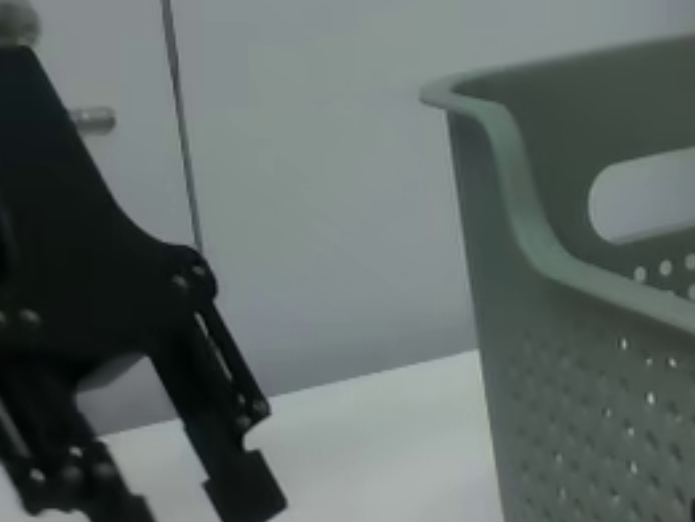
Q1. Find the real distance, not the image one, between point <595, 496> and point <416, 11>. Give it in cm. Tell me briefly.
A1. Measured point to point, point <595, 496> and point <416, 11> are 48.8 centimeters apart.

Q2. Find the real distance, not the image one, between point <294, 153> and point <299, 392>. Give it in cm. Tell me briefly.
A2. Measured point to point, point <294, 153> and point <299, 392> are 13.0 centimeters apart.

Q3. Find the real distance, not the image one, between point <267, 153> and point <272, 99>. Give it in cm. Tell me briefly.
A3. Measured point to point, point <267, 153> and point <272, 99> are 2.9 centimeters apart.

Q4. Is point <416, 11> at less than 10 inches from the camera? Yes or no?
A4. no

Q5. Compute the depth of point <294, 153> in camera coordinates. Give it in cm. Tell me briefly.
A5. In camera coordinates, point <294, 153> has a depth of 87.1 centimeters.

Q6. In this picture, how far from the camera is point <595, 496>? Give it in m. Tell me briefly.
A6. Seen from the camera, point <595, 496> lies at a depth of 0.431 meters.

